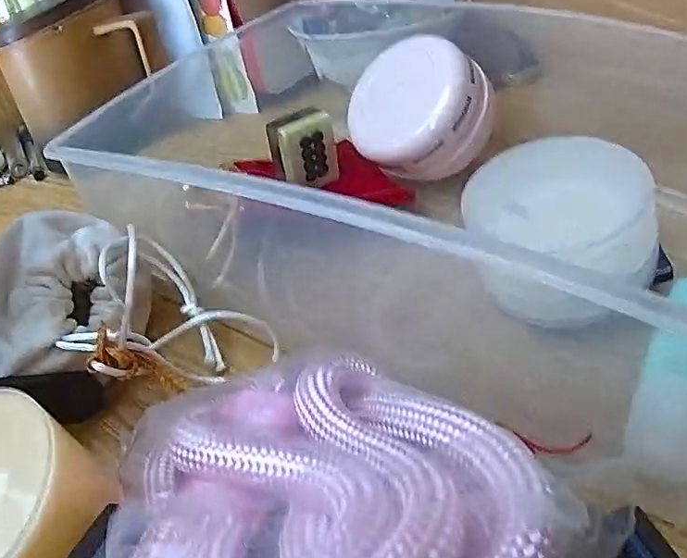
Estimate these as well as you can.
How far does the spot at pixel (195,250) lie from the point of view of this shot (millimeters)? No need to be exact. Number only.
184

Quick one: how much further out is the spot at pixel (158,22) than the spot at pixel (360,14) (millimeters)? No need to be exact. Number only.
62

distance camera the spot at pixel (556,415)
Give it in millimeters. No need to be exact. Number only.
124

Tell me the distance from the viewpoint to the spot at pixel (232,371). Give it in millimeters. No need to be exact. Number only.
195

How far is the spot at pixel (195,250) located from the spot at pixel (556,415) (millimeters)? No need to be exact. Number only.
122

